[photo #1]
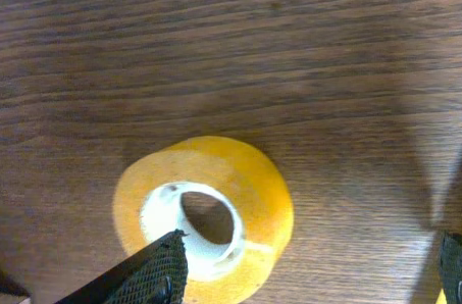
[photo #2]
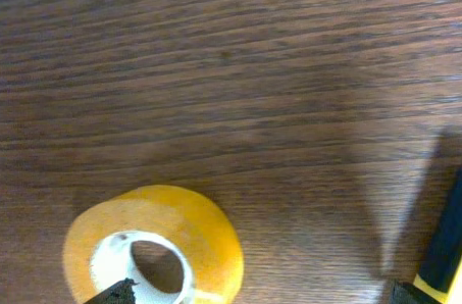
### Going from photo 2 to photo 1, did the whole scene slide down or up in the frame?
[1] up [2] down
1

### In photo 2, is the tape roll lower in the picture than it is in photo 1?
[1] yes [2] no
1

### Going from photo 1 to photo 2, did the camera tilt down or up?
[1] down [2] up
2

